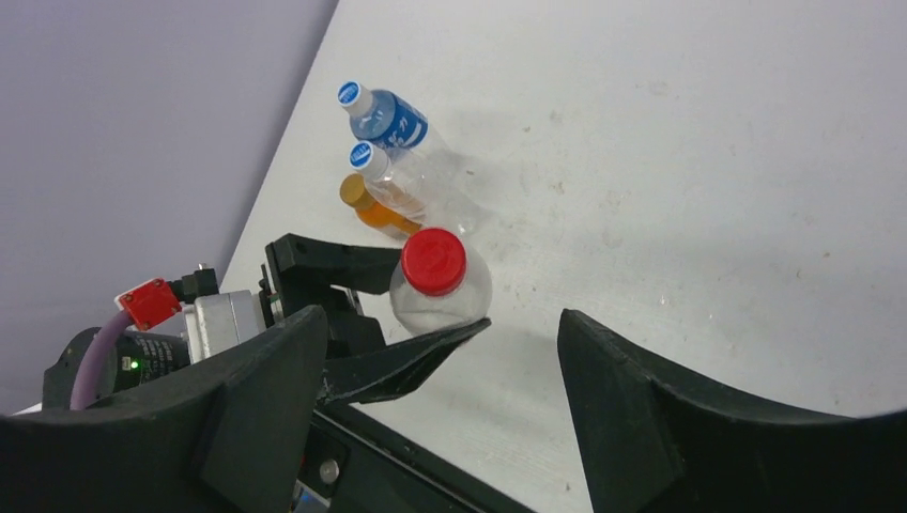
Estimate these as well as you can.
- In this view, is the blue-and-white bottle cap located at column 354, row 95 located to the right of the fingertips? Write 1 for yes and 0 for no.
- 0
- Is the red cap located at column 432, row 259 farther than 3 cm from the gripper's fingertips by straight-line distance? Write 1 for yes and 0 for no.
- 1
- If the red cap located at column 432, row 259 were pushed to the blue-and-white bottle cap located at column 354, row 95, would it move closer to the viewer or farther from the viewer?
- Farther
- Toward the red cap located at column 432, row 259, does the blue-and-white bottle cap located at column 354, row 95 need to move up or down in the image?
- Down
